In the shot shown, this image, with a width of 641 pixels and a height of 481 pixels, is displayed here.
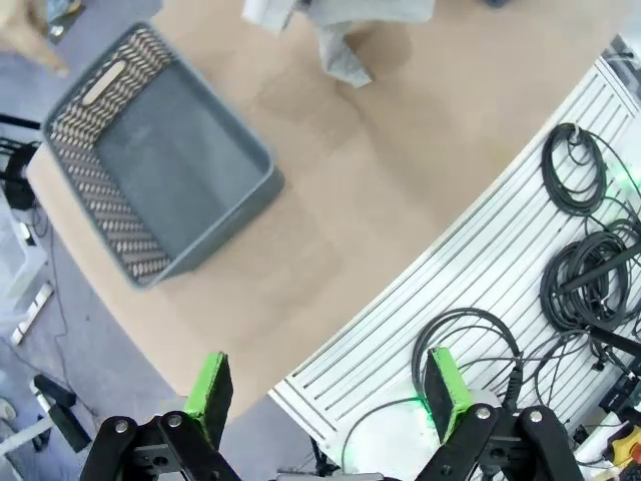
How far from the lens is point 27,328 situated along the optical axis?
4.749 feet

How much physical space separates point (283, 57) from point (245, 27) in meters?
0.090

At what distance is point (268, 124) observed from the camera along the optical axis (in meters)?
0.491

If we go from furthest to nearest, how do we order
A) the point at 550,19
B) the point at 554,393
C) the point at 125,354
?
1. the point at 125,354
2. the point at 554,393
3. the point at 550,19

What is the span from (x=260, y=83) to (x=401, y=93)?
204 millimetres

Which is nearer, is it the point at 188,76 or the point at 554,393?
the point at 188,76

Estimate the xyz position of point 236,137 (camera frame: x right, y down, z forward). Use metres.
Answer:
(-0.115, -0.146, 0.484)

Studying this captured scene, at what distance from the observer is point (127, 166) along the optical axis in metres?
0.501

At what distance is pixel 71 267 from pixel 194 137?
142.6 centimetres

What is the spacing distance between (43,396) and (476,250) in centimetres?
213.4

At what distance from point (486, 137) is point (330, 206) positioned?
9.81 inches

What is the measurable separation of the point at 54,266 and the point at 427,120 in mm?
1798

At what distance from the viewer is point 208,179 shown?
0.491 metres

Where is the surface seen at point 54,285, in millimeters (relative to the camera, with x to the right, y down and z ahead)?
(-1327, 218, 1464)

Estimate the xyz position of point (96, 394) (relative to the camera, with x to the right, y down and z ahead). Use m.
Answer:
(-1.107, 0.760, 1.448)

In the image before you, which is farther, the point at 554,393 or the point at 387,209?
the point at 554,393

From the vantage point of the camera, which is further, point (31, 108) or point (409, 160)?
point (31, 108)

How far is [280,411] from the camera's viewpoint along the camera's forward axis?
1.380m

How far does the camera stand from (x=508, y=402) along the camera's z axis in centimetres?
58.2

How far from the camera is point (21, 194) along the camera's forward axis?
1.411 meters

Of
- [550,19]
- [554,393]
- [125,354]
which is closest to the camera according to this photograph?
[550,19]

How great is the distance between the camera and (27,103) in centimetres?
148.4

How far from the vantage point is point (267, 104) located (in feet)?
1.610
